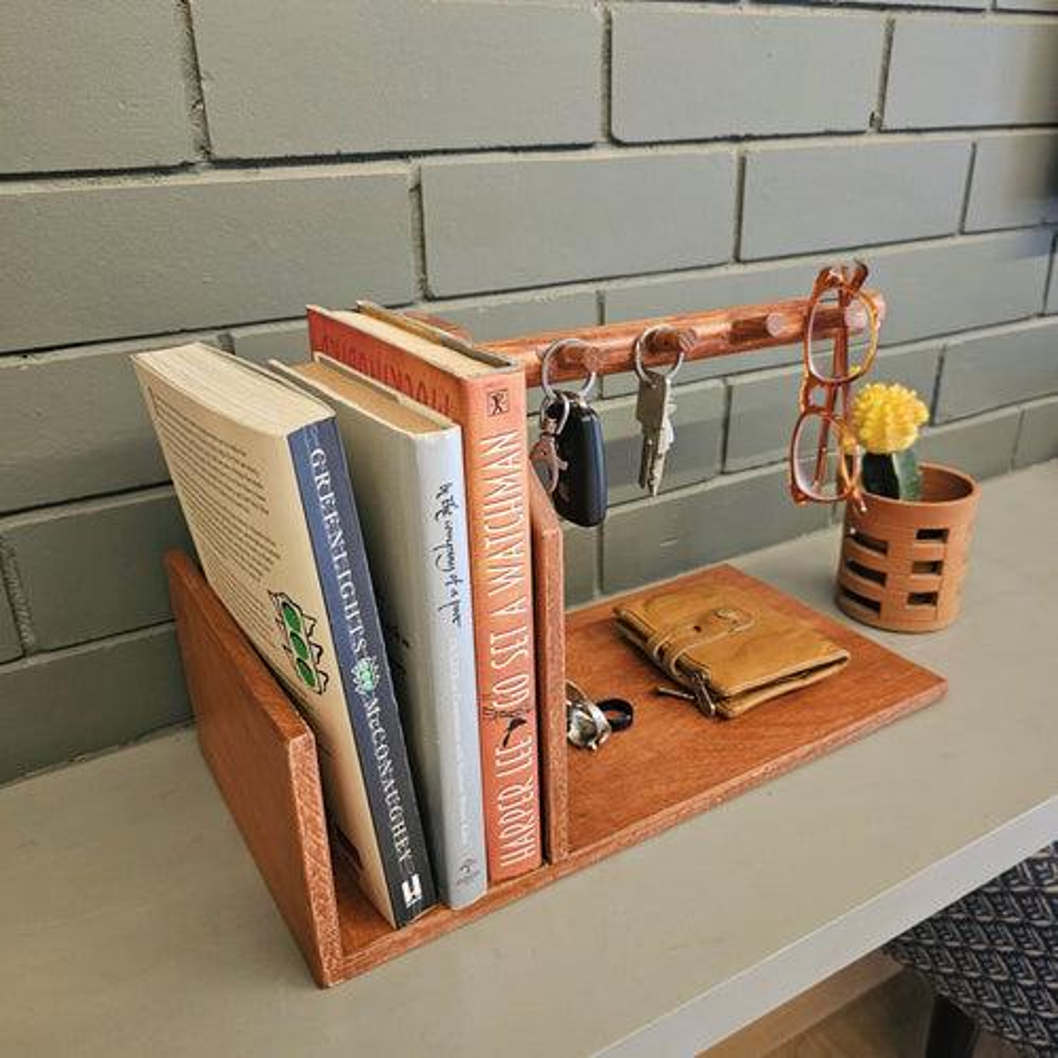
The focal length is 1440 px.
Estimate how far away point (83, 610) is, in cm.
72.3
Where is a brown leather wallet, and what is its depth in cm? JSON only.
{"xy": [728, 646], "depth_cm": 76.5}
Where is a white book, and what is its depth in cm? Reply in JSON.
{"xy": [417, 599], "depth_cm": 56.5}
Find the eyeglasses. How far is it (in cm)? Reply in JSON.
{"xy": [834, 377], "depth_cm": 73.7}
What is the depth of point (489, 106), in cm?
74.5
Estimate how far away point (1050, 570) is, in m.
0.901
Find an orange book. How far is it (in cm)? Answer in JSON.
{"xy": [491, 544], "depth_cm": 57.3}
